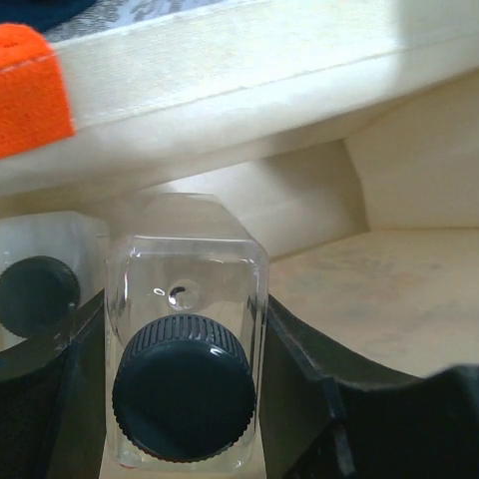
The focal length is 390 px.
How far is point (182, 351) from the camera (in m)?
0.090
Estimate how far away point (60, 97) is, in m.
0.110
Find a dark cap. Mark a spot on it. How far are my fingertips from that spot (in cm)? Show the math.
Where the fingertips would meet: at (182, 293), depth ≈ 14.9 cm
Dark cap: at (184, 393), depth ≈ 9.2 cm
Ahead = object depth − fingertip depth = 9.2 − 14.9 = -5.7 cm
Right of the fingertips ≈ 0.2 cm
Down from the fingertips ≈ 1.7 cm
Total distance = √(ahead² + right² + down²) = √((-5.7)² + 0.2² + 1.7²) = 6.0 cm
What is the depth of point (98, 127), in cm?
12.3
